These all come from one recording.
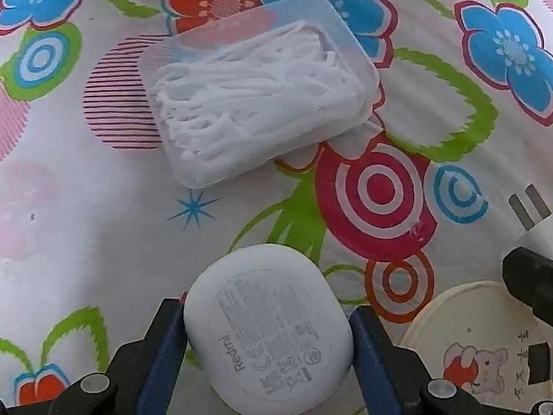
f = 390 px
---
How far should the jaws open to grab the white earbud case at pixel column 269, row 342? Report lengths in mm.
~44 millimeters.
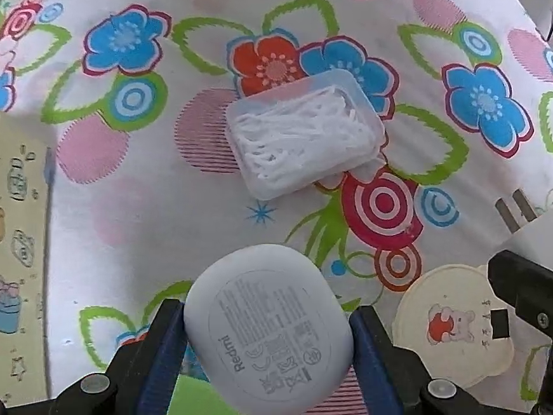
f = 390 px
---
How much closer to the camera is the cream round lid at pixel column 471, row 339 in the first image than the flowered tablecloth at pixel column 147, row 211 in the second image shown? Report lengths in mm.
98 millimeters.
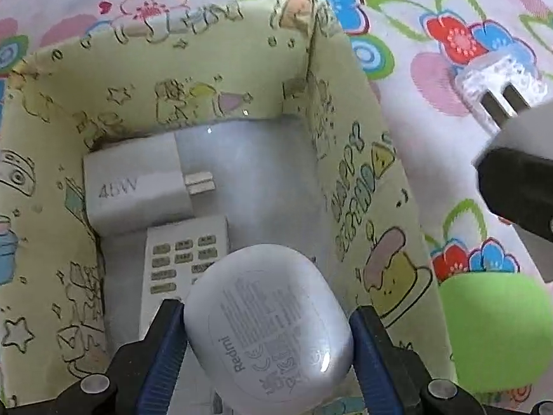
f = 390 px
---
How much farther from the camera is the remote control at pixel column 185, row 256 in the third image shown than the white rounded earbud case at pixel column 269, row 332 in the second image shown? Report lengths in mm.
83 millimeters.
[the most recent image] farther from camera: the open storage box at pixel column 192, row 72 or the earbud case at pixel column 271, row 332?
The open storage box.
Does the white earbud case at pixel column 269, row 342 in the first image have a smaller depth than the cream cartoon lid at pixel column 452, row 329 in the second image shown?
Yes.
